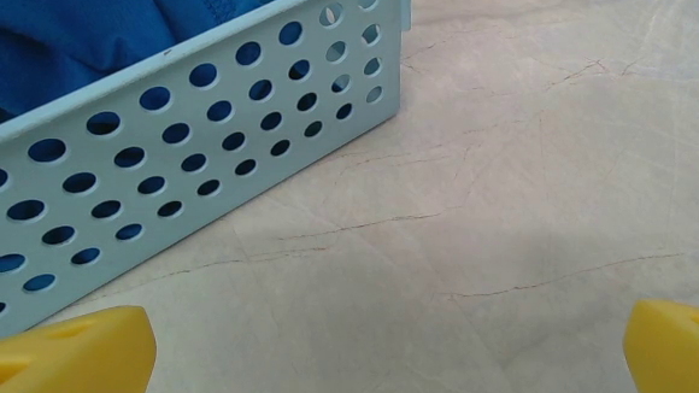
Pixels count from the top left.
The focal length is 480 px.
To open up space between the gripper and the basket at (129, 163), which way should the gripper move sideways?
right
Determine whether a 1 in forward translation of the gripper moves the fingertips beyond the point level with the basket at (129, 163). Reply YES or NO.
NO
